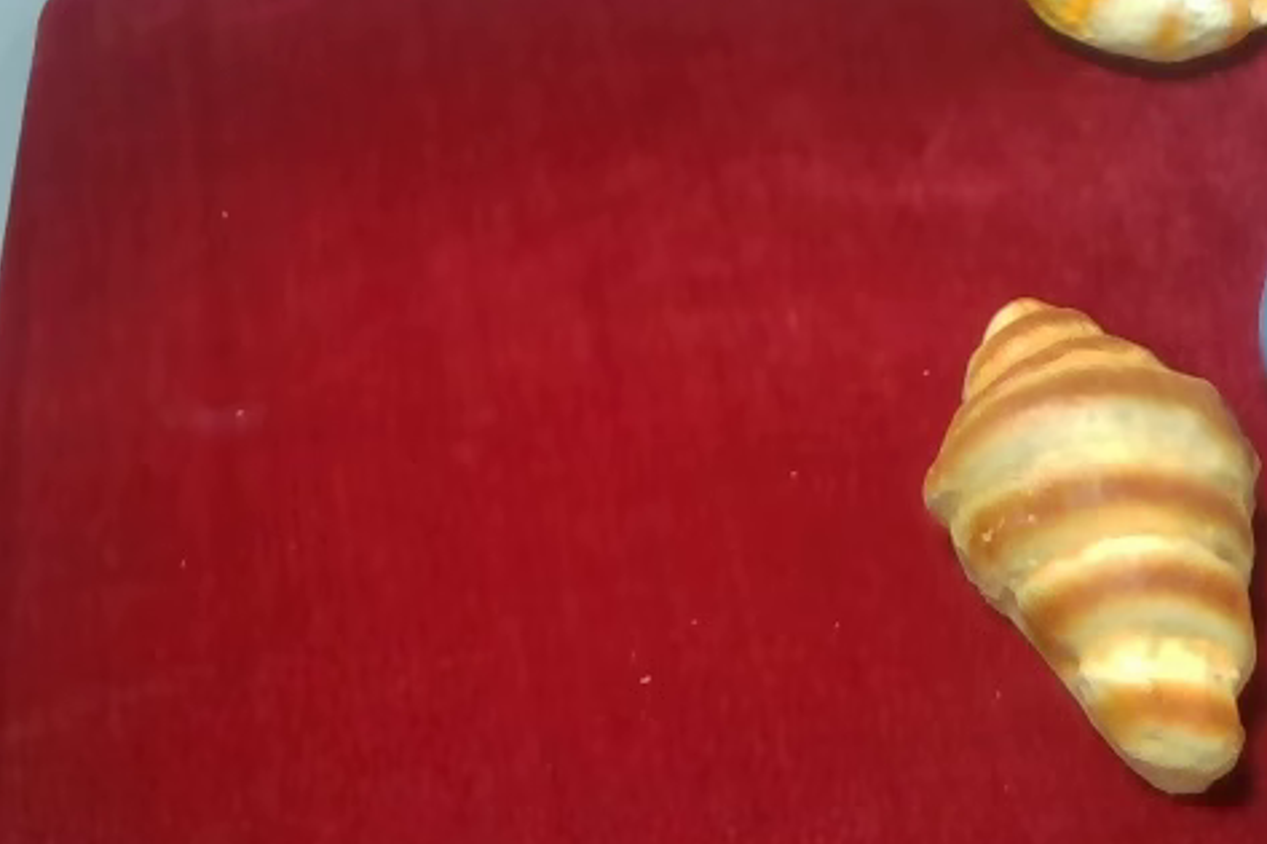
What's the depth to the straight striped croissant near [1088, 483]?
15.0 inches

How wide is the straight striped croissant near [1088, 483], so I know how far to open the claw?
2.8 inches

